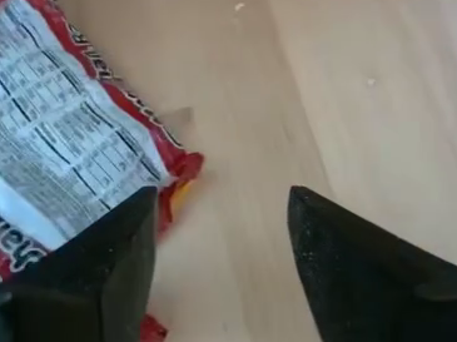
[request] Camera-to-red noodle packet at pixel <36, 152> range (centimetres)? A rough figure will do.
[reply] 16
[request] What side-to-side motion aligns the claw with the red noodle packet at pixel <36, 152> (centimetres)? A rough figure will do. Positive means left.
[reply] +7
